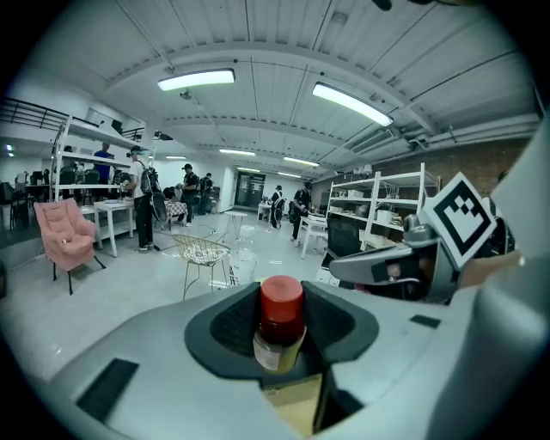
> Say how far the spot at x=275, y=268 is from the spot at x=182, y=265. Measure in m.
Roughly 1.455 metres.
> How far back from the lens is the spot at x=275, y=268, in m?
Roughly 2.078 metres.
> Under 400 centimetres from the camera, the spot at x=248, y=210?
No.
